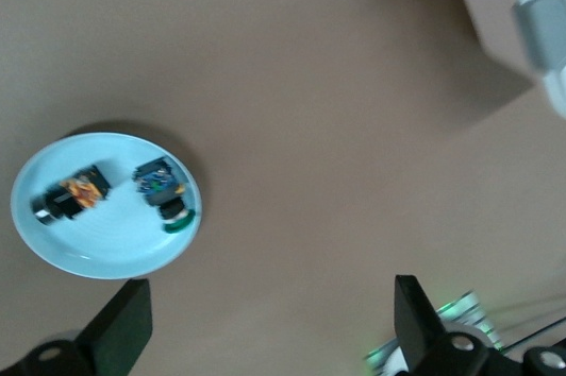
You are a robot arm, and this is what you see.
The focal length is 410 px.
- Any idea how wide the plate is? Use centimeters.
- 19.0 cm.
